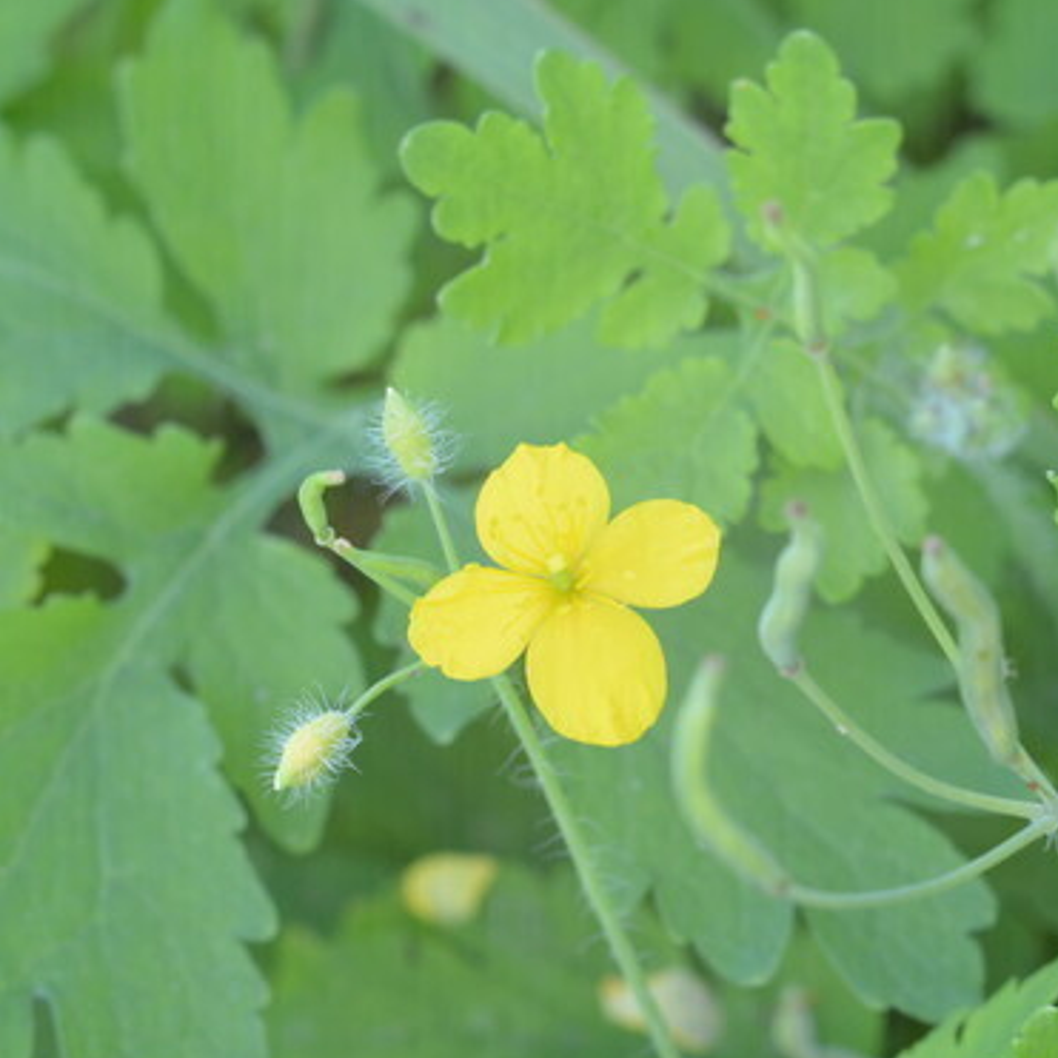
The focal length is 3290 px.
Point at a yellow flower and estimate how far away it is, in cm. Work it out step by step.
Location: (568, 594)
Edge pixels: (546, 722), (594, 466)
Span in the image = √((594 - 546)² + (722 - 466)²) = 260 px
Actual span ≈ 2.1 cm
Distance = focal length · actual span / span in the image = 3290 · 2.1 / 260 = 26.6 cm
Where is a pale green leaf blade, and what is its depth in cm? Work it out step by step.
Location: (263, 198)
Edge pixels: (161, 9), (363, 366)
Span in the image = √((363 - 161)² + (366 - 9)²) = 410 px
Actual span ≈ 4.3 cm
Distance = focal length · actual span / span in the image = 3290 · 4.3 / 410 = 34.5 cm
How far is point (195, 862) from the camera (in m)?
0.315
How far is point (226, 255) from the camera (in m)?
0.351
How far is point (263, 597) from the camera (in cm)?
33.3
